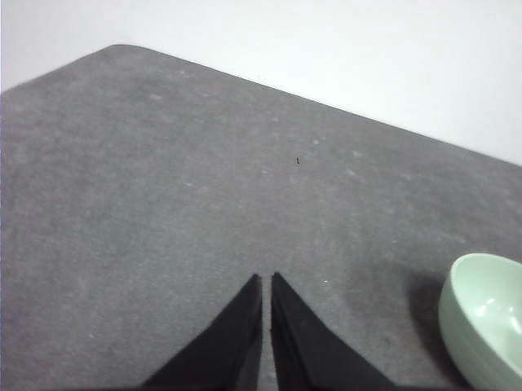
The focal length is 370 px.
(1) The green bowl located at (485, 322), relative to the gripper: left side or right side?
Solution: Right
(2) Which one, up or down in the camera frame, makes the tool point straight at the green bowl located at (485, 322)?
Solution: Down
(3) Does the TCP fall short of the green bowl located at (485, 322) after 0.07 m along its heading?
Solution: Yes
